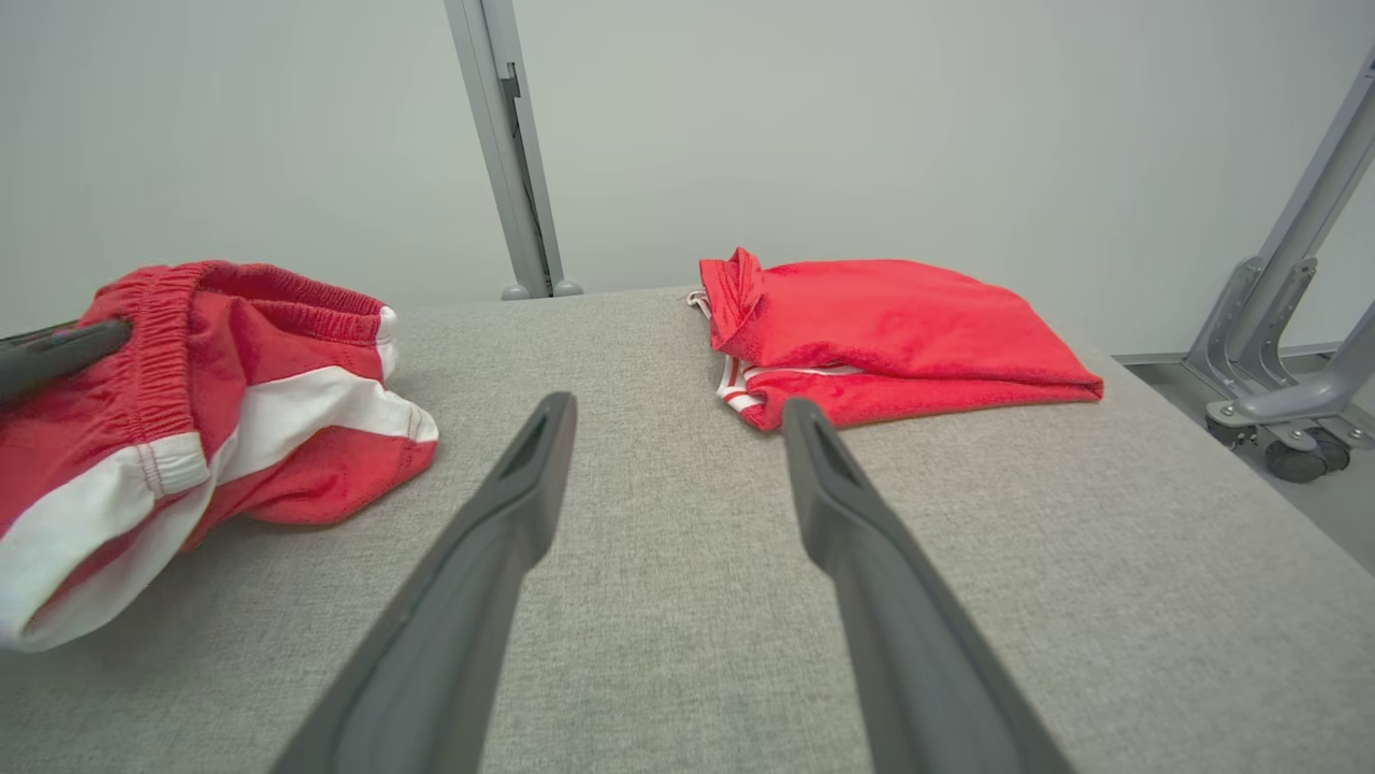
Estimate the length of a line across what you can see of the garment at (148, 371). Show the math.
Physical size ≈ 9.7 cm
Edges: (109, 282), (217, 525)
Size in pixels = √((217 - 109)² + (525 - 282)²) = 266 px
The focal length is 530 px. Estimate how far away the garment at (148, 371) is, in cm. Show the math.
Depth = focal length × physical size / size in pixels = 530 × 9.7 / 266 = 19.3 cm
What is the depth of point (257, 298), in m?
0.22
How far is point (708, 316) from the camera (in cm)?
36.1
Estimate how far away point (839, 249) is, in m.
0.69
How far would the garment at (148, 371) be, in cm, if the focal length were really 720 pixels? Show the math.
Depth = focal length × physical size / size in pixels = 720 × 9.7 / 266 = 26.3 cm
